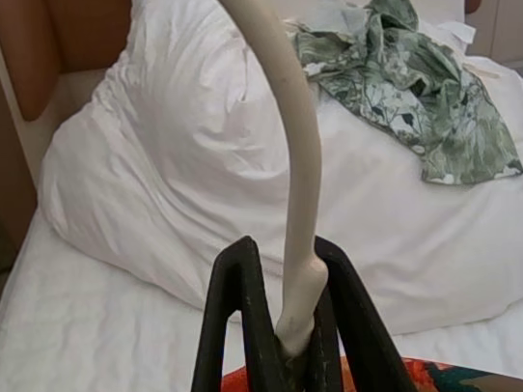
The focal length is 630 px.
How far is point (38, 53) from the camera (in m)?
1.49
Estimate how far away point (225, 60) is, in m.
0.92
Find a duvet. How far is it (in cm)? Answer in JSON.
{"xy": [378, 200], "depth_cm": 91.6}
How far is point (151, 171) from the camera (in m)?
1.08
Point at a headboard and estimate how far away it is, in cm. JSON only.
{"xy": [21, 36], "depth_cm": 142.1}
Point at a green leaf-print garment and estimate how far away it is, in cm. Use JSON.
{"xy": [417, 95], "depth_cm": 92.6}
